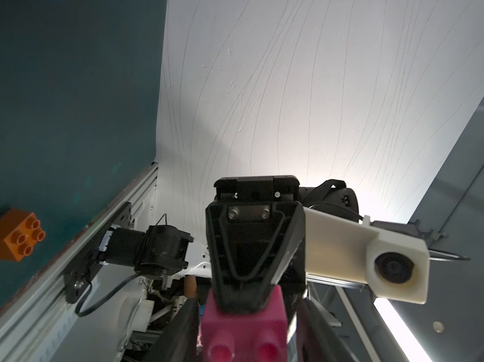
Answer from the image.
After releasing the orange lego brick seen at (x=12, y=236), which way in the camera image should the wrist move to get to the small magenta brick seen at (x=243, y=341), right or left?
right
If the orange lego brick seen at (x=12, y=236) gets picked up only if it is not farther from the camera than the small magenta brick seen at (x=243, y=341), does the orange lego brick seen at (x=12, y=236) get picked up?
no
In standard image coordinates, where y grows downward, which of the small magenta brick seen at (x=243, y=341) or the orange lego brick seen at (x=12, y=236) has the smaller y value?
the orange lego brick
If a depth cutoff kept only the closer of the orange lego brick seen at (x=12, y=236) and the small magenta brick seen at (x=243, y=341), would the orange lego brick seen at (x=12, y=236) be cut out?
yes
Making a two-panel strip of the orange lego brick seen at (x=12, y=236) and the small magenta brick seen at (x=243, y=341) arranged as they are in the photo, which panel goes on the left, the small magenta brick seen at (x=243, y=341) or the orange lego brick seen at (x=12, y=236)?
the orange lego brick
